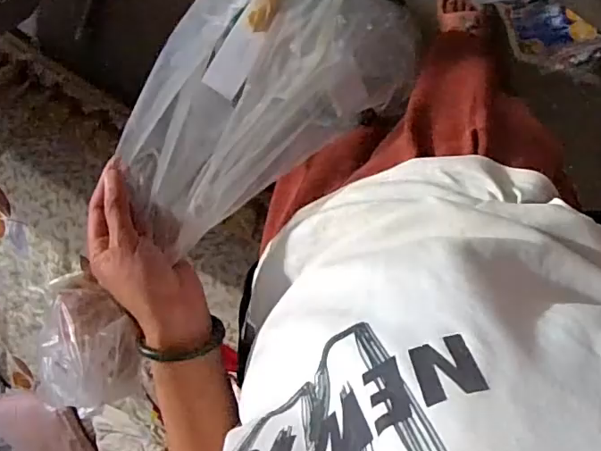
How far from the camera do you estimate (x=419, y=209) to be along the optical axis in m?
0.362

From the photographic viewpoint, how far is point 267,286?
17.19 inches

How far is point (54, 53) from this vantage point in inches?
53.64

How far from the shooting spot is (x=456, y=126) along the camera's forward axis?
47.7 centimetres

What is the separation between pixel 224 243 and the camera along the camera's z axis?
3.772 ft

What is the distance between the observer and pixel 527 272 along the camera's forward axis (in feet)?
0.989
